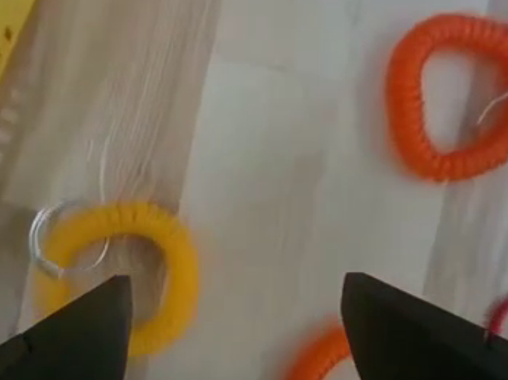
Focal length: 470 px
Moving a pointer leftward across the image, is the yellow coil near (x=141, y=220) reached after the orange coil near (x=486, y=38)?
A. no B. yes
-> B. yes
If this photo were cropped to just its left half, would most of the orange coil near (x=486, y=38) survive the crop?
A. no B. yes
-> A. no
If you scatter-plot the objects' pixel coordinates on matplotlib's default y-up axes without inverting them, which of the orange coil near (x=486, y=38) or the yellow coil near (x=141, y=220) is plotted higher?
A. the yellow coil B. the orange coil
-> A. the yellow coil
